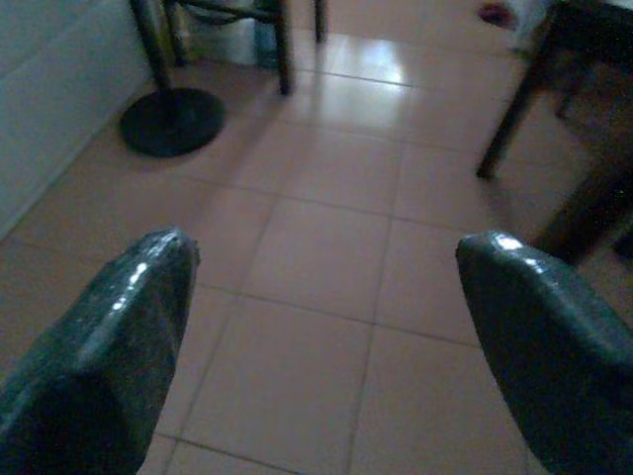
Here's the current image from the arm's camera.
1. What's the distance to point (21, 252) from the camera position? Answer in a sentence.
That's 94.2 centimetres.
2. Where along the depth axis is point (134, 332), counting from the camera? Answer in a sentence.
The depth is 6.5 centimetres.
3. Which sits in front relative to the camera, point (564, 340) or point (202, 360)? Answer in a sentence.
I'd say point (564, 340).
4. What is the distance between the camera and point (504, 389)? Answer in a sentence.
That's 8.2 centimetres.
